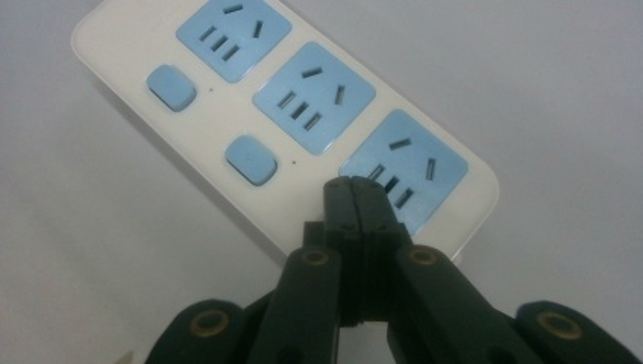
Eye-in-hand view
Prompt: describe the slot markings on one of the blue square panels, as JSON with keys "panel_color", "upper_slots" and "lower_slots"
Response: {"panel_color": "blue", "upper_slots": "two angled slots", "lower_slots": "three parallel slots"}

Prompt: From the camera, how far is the surface at (200,197), in millimeters? No need to be exact.
Response: The camera is separated from the surface at (200,197) by 144 mm.

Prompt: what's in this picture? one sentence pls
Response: A black robot gripper is over a white power strip with blue socket panels and blue buttons, lying on a plain pale surface.

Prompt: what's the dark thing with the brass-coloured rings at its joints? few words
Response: a robot gripper

Prompt: When you look at this photo, can you tell me which of the two, the surface at (159,241) or the strip at (228,129), is positioned farther away from the camera that took it?
Response: Comparing the surface at (159,241) with the strip at (228,129), the object at greater depth is the surface at (159,241).

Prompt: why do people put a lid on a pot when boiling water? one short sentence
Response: The lid traps heat so the water boils faster.

Prompt: What's the depth to the surface at (479,141), in millimeters? No need to be exact.
Response: Relative to the camera, the surface at (479,141) sits at a depth of 147 mm.

Prompt: From this vantage point, how far off is the surface at (470,272), in millimeters? No need to be exact.
Response: The photo places the surface at (470,272) at a depth of 136 mm.

